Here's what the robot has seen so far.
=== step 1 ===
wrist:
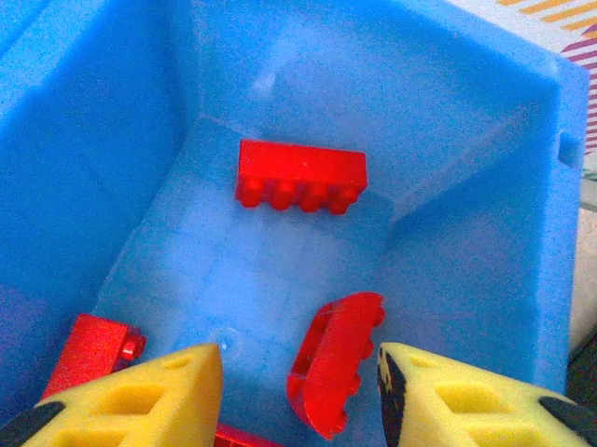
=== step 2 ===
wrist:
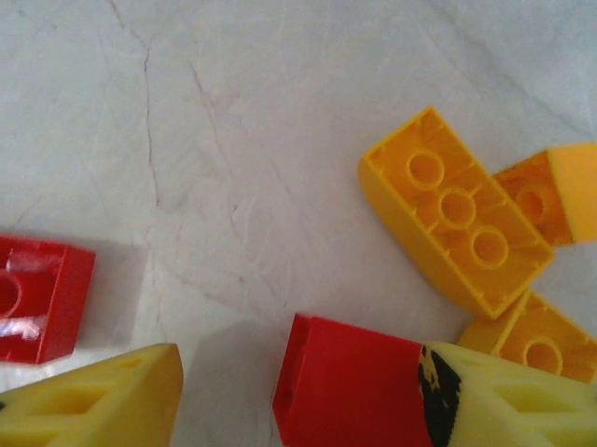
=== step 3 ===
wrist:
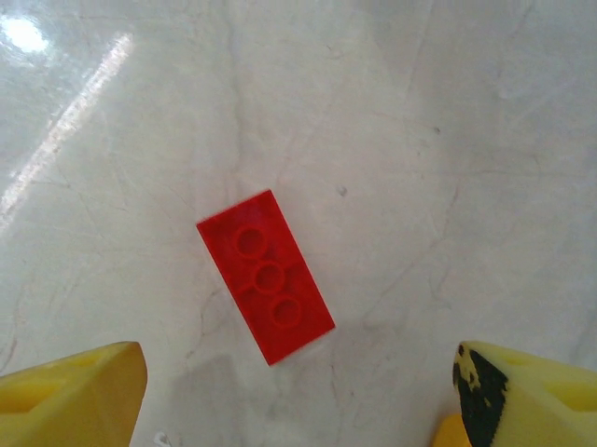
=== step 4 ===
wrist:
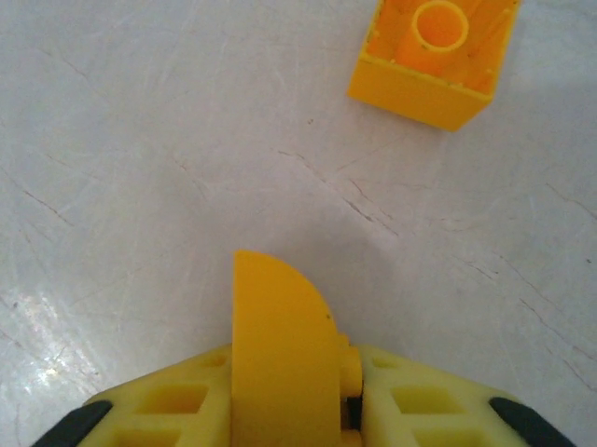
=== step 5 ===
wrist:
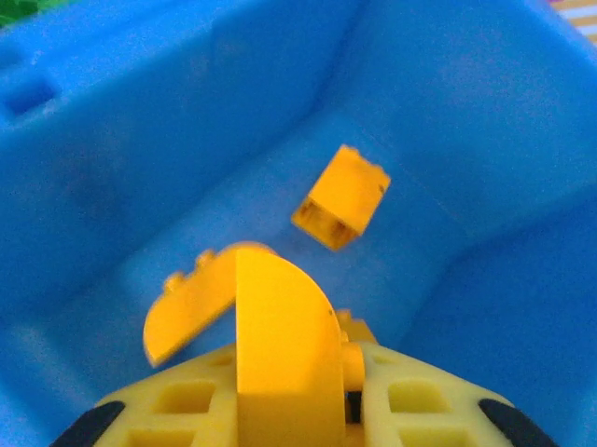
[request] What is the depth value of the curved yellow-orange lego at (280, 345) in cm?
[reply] 6.8
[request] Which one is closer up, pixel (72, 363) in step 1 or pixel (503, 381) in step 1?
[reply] pixel (503, 381) in step 1
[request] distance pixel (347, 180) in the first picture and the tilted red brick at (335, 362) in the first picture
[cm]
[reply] 8.6
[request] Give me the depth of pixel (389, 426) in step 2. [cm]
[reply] 8.9
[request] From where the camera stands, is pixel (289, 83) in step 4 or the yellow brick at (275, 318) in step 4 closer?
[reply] yellow brick at (275, 318) in step 4
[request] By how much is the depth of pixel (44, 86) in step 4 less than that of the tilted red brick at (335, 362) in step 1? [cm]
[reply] 5.0
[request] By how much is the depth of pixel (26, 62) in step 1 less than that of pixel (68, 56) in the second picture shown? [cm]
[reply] 4.7
